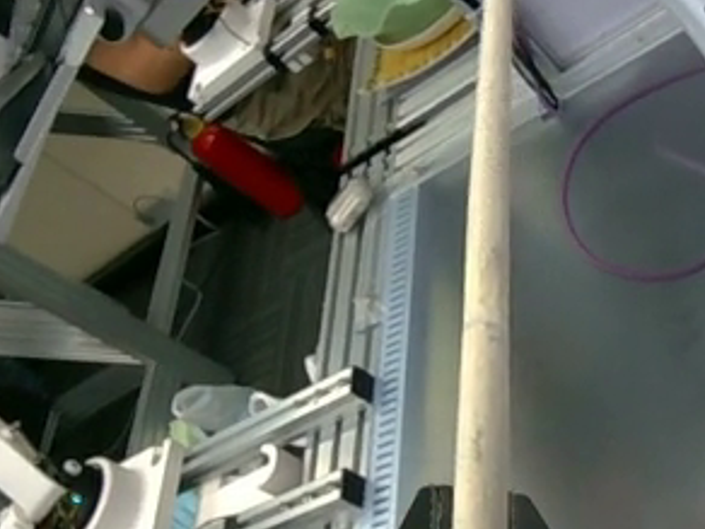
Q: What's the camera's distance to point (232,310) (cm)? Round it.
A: ~296 centimeters
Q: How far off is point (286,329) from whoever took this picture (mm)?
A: ~2658 millimeters
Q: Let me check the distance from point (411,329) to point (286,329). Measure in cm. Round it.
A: ~178 centimeters
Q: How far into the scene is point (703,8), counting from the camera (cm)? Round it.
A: ~53 centimeters
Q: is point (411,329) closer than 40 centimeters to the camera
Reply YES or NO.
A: NO
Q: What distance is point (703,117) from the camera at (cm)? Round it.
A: ~76 centimeters
